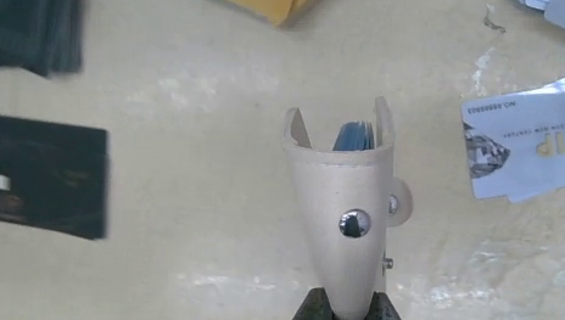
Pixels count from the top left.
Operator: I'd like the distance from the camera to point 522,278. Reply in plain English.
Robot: Around 27.9 centimetres.
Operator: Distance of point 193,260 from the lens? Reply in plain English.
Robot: Its depth is about 33.6 centimetres.
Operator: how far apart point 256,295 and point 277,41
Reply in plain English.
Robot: Roughly 15.1 centimetres in a straight line.
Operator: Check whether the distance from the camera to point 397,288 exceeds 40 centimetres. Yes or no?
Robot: no
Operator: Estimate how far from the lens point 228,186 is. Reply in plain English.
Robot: The depth is 32.4 centimetres.
